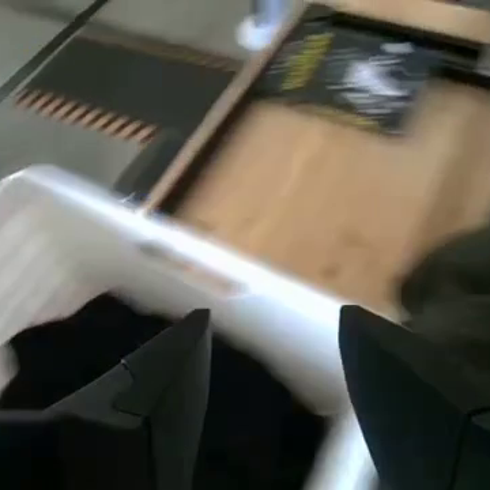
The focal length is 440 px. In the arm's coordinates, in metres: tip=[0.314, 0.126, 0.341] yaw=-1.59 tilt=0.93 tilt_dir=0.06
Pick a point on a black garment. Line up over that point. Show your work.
Black garment: pixel (91, 361)
Going straight down, the gripper lands at: (281, 469)
Offset right in the image ≈ -0.157 m
Offset up in the image ≈ 0.081 m
Image right, in the arm's axes = (cos(yaw), sin(yaw)) = (cos(-1.59), sin(-1.59)) = (-0.019, -1.000)
Image up, in the arm's axes = (-sin(yaw), cos(yaw)) = (1.000, -0.019)
Move = offset right · image right + offset up · image up = -0.157 · (-0.019, -1.000) + 0.081 · (1.000, -0.019) = (0.084, 0.155) m
New position = tip + move = (0.314, 0.126) + (0.084, 0.155) = (0.398, 0.281) m
Distance to move = √(0.084² + 0.155²) = 0.176 m
Lined up to begin with (within 0.02 m)? 0.176 ≥ 0.02, so no
